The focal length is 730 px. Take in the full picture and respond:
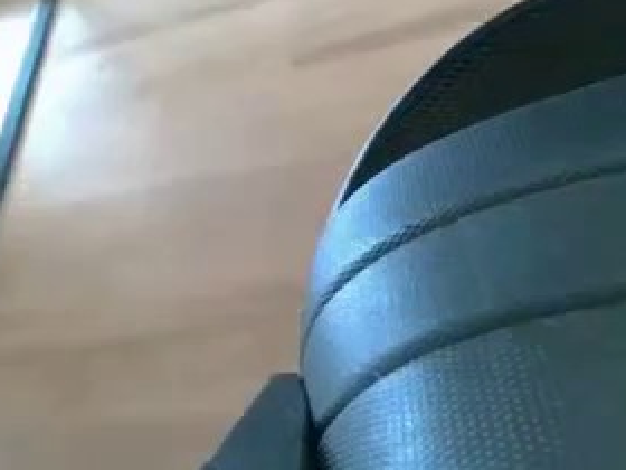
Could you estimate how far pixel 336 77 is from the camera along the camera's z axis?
0.868ft

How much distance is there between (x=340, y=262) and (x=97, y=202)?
0.200 m

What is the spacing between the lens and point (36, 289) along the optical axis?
25.8 centimetres

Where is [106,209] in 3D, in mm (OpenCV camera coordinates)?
(-78, -9, 269)

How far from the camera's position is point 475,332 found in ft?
0.243

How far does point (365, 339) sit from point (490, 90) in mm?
44

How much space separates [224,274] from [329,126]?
63 mm

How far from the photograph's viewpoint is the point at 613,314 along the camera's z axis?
0.231 feet

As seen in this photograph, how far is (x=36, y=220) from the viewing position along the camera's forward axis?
28.0 centimetres

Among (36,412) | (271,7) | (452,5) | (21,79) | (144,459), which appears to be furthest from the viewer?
(21,79)

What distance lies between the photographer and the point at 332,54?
272 millimetres

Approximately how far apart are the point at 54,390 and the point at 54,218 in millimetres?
76

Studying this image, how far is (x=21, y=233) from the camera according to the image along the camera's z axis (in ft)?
0.915

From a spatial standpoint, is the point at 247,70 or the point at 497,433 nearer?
the point at 497,433

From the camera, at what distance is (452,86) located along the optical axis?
0.107 metres

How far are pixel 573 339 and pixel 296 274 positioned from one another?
0.154m

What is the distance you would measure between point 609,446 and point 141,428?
171mm

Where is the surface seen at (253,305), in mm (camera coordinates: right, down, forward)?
(-19, 22, 221)

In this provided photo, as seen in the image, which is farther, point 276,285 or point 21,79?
point 21,79

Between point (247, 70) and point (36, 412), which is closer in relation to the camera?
point (36, 412)

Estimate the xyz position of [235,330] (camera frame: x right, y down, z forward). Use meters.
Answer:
(-0.024, 0.029, 0.218)

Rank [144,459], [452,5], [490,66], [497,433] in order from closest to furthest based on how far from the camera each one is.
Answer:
1. [497,433]
2. [490,66]
3. [144,459]
4. [452,5]

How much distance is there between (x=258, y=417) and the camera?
88 mm
